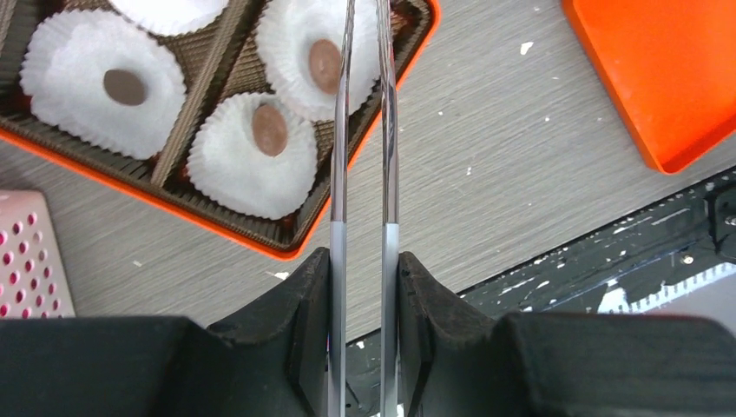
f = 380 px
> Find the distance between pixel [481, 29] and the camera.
285 millimetres
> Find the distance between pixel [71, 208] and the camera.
294 millimetres
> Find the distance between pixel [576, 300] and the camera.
396 millimetres
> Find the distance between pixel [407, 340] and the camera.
87 millimetres
